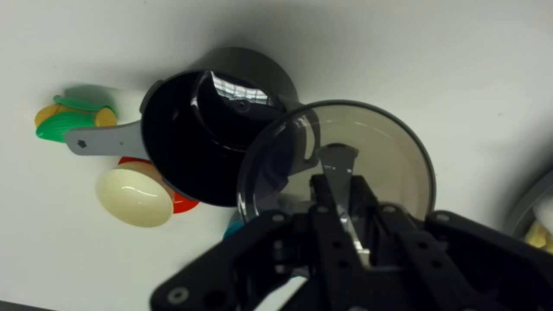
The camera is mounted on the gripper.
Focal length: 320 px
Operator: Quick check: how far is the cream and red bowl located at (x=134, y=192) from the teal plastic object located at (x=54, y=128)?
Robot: approximately 90 millimeters
